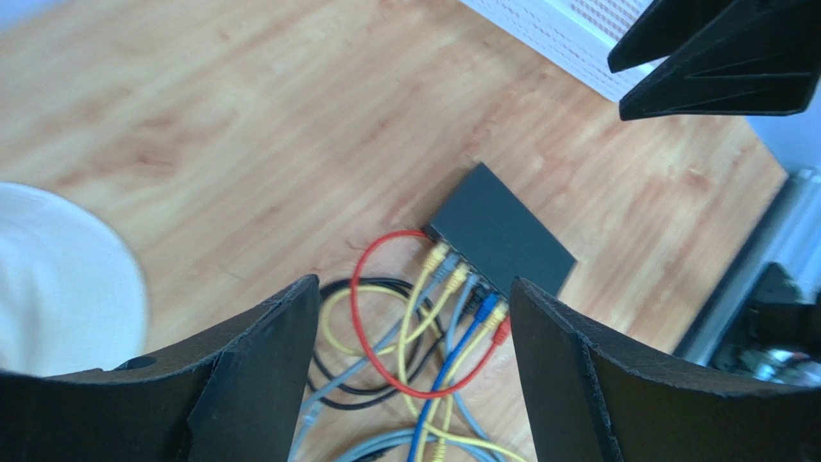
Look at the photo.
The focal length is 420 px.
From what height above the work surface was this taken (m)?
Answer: 0.413 m.
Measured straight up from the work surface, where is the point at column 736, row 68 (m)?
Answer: 0.289 m.
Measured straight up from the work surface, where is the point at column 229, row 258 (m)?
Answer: 0.000 m.
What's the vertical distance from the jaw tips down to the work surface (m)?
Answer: 0.270 m.
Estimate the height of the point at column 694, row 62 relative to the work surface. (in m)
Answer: 0.283 m.
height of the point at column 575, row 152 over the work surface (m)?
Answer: 0.000 m.
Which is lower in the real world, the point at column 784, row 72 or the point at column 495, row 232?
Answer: The point at column 495, row 232.
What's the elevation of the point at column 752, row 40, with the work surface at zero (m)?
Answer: 0.301 m.
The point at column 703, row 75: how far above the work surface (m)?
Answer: 0.280 m.
